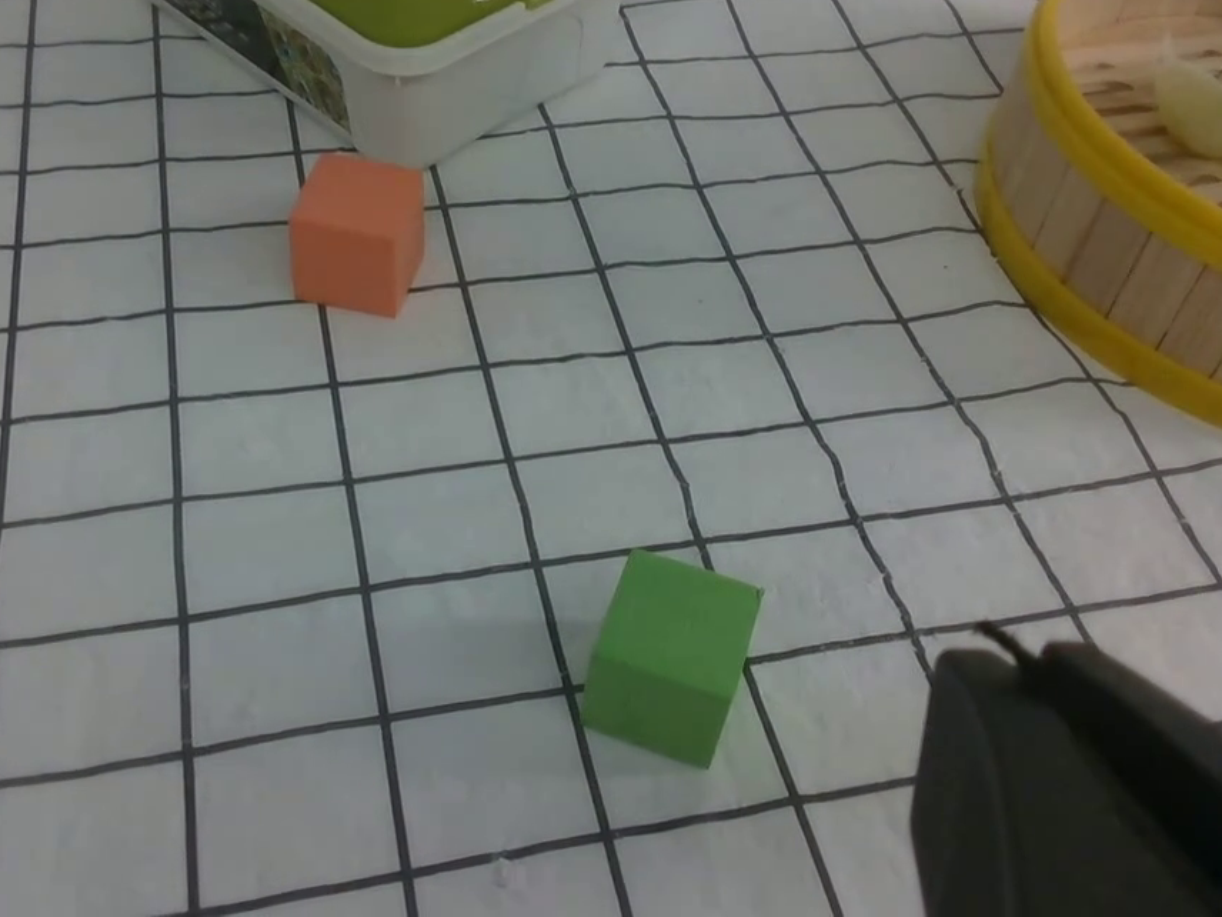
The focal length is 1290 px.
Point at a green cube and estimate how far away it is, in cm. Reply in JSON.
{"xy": [668, 654], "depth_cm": 30.4}
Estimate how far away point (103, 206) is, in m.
0.46
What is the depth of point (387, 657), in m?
0.34
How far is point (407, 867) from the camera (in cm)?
30.4
